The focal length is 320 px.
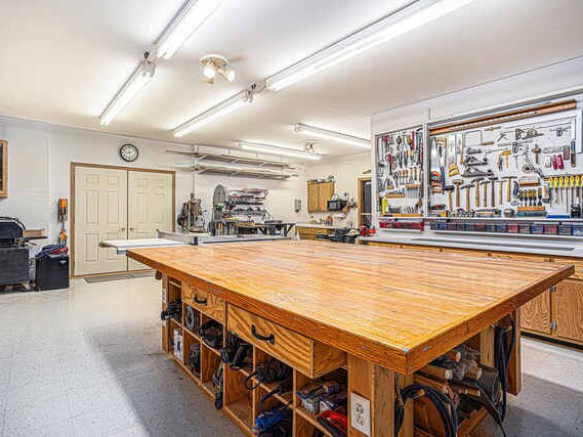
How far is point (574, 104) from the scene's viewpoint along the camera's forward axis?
11.2 feet

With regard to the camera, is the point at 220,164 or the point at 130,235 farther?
the point at 220,164

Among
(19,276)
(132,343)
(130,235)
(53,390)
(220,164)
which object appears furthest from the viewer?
(220,164)

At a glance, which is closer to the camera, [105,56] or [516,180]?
[105,56]

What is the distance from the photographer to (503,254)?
3.38 meters

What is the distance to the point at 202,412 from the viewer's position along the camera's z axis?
1.99 m

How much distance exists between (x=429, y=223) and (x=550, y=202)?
4.54 feet

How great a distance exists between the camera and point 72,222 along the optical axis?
593 cm

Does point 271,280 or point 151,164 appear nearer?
point 271,280

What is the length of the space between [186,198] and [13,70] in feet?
13.7

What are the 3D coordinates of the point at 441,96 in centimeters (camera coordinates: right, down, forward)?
(208, -170, 446)

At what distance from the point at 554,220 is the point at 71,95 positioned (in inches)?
242

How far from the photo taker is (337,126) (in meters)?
5.83

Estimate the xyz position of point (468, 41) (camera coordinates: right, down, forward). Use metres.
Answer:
(1.66, -1.66, 3.01)

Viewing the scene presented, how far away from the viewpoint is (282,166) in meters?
8.69

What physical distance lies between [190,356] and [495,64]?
4.21 m

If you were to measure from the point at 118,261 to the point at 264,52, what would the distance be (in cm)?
533

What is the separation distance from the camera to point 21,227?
16.3 feet

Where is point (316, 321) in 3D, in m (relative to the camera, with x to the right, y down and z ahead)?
(0.07, 0.30, 0.90)

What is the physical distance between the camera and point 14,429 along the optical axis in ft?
5.90

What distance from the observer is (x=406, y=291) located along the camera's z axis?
127 centimetres

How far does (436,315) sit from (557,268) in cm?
135

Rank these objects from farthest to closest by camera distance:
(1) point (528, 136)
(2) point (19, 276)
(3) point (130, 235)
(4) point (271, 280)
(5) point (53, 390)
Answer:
(3) point (130, 235) → (2) point (19, 276) → (1) point (528, 136) → (5) point (53, 390) → (4) point (271, 280)
